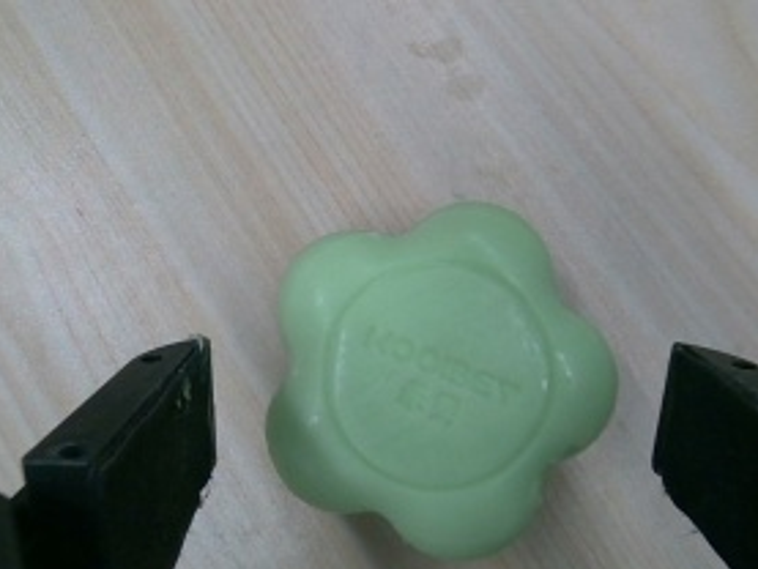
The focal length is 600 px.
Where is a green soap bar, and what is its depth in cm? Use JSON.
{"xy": [447, 389], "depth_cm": 9.9}
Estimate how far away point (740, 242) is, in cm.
13.5
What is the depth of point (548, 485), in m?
0.133
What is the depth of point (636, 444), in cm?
13.3
